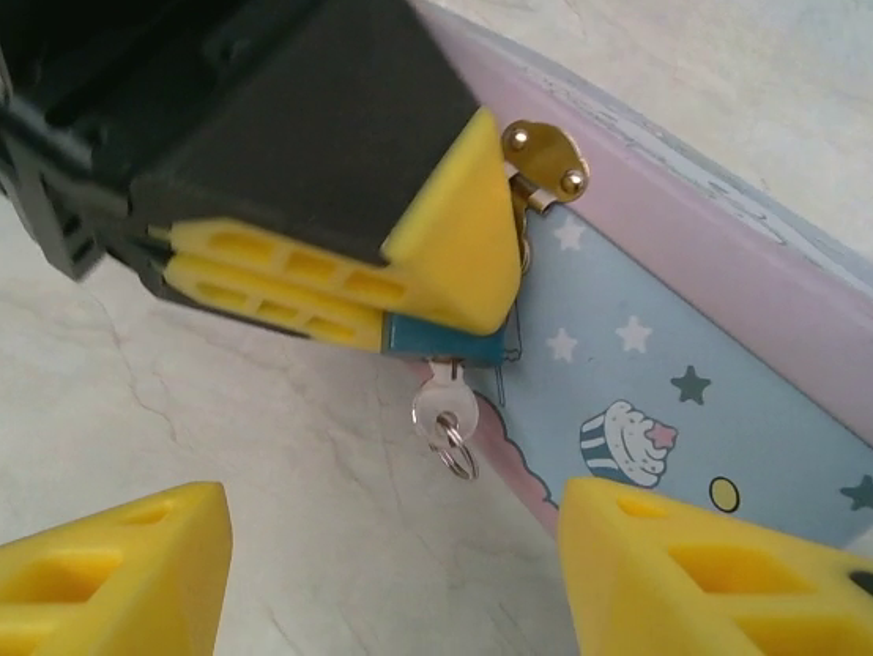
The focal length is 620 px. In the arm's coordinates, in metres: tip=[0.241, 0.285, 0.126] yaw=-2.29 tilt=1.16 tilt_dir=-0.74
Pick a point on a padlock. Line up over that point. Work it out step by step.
Padlock: at (451, 336)
Going straight down, the gripper lands at: (381, 651)
Error right in the picture ~ 0.012 m
Error up in the picture ~ 0.036 m
Picture right, in the arm's axes = (cos(yaw), sin(yaw)) = (cos(-2.29), sin(-2.29)) = (-0.659, -0.752)
Picture up, in the arm's axes = (-sin(yaw), cos(yaw)) = (0.752, -0.659)
Move = error right * picture right + error up * picture up = 0.012 * (-0.659, -0.752) + 0.036 * (0.752, -0.659) = (0.019, -0.033) m
New position = tip + move = (0.241, 0.285) + (0.019, -0.033) = (0.260, 0.252) m
Length of the move = sqrt(0.019**2 + (-0.033)**2) = 0.038 m
Lined up to begin with (within 0.02 m)? 0.038 >= 0.02, so no
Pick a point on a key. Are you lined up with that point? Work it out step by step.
Key: at (440, 407)
Going straight down, the gripper lands at: (381, 651)
Error right in the picture ~ 0.011 m
Error up in the picture ~ 0.025 m
Picture right, in the arm's axes = (cos(yaw), sin(yaw)) = (cos(-2.29), sin(-2.29)) = (-0.659, -0.752)
Picture up, in the arm's axes = (-sin(yaw), cos(yaw)) = (0.752, -0.659)
Move = error right * picture right + error up * picture up = 0.011 * (-0.659, -0.752) + 0.025 * (0.752, -0.659) = (0.012, -0.025) m
New position = tip + move = (0.241, 0.285) + (0.012, -0.025) = (0.253, 0.260) m
Length of the move = sqrt(0.012**2 + (-0.025)**2) = 0.028 m
Lined up (within 0.02 m)? 0.028 >= 0.02, so no
